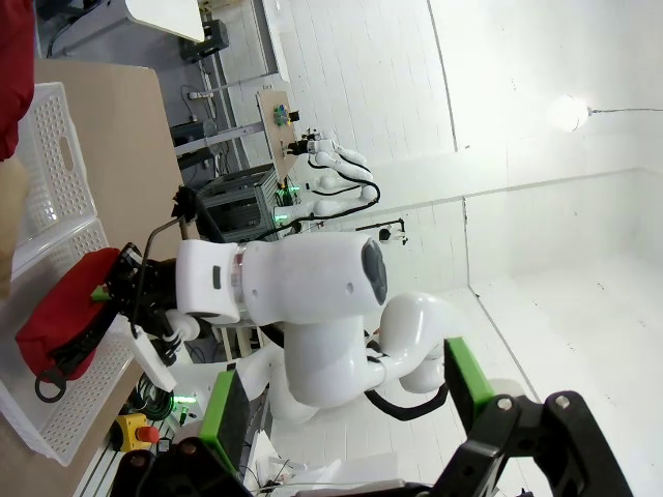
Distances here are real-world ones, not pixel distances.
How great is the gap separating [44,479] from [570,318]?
4.201 meters

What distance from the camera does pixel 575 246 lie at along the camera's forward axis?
4208mm

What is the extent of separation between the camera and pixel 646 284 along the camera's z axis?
3305 mm

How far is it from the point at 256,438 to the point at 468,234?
3.823m

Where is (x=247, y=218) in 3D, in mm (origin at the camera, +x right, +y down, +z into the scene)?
(-609, -248, 2632)

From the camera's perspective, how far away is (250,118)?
3.981m

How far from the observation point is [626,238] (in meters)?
4.040

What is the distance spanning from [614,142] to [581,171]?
2.111 feet

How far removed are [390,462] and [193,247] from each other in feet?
4.308

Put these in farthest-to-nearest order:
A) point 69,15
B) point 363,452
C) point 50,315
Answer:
point 363,452, point 69,15, point 50,315

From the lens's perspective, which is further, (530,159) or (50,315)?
(530,159)

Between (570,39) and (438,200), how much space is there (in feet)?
8.586

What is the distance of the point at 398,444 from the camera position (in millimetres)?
2568

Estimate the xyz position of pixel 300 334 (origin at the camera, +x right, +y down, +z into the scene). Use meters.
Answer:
(-0.034, 0.087, 0.394)

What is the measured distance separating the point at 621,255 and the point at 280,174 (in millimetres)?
4528

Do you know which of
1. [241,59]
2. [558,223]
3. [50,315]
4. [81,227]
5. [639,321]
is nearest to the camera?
[50,315]

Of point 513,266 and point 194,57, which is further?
point 513,266

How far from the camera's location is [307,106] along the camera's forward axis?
392.5 cm

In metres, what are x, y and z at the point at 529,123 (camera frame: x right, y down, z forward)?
(2.258, -1.488, 3.726)

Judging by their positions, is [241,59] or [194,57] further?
[241,59]

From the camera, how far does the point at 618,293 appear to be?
3388mm

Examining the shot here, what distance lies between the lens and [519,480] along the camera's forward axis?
72.64 inches

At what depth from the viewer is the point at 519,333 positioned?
3.449 meters
